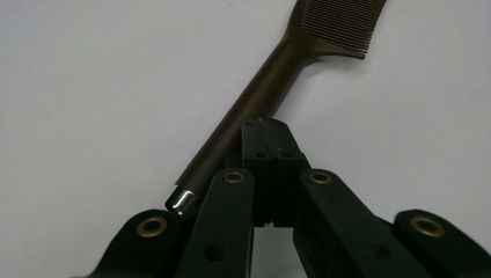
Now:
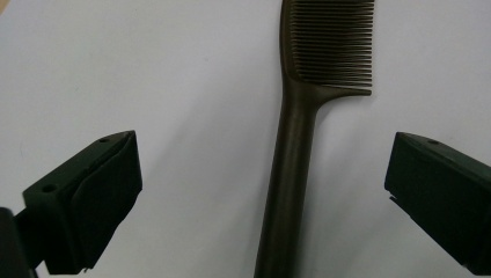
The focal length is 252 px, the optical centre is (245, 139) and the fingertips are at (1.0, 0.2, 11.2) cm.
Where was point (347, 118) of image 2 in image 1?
[334, 82]
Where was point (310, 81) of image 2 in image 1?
[312, 33]
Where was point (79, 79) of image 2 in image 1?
out of view
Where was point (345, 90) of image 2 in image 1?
[342, 49]
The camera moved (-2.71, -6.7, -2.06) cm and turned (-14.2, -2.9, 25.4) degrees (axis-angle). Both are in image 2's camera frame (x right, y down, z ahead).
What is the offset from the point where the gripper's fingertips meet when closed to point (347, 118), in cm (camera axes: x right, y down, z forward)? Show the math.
Same point in image 1: (334, 82)
Lens distortion: small
Corrected for the turn = (334, 82) rotated by (14.2, 2.9, -25.4) degrees = (307, -31)
Parallax in y = -31 - 118 = -149 px
Pixels from centre = -31 - 139 = -170 px
Depth = (focal length * move down - pixels from centre * move ahead) / parallax = (252 * (-6.7) - (-170) * (-2.06)) / (-149) = (-1688.4 - 350.2) / (-149) = -2038.6 / (-149) = 13.7 cm
Right of the camera = (x - centre x) * depth / focal length = (347 - 245) * 13.7 / 252 = 5.5 cm
Down from the camera = (y - centre y) * depth / focal length = (118 - 139) * 13.7 / 252 = -1.1 cm
From the fingertips = (right, down, depth) - fingertips = (5.5, -1.1, 13.7) - (1.0, 0.2, 11.2) = (4.5, -1.3, 2.5) cm
Between the fingers? no
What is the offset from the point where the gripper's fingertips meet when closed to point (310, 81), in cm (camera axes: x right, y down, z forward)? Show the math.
Same point in image 1: (312, 33)
Lens distortion: small
Corrected for the turn = (312, 33) rotated by (14.2, 2.9, -25.4) degrees = (261, -77)
Parallax in y = -77 - 81 = -158 px
Pixels from centre = -77 - 139 = -216 px
Depth = (focal length * move down - pixels from centre * move ahead) / parallax = (252 * (-6.7) - (-216) * (-2.06)) / (-158) = (-1688.4 - 444.96) / (-158) = -2133.36 / (-158) = 13.5 cm
Right of the camera = (x - centre x) * depth / focal length = (310 - 245) * 13.5 / 252 = 3.5 cm
Down from the camera = (y - centre y) * depth / focal length = (81 - 139) * 13.5 / 252 = -3.1 cm
From the fingertips = (right, down, depth) - fingertips = (3.5, -3.1, 13.5) - (1.0, 0.2, 11.2) = (2.5, -3.3, 2.3) cm
Between the fingers? no
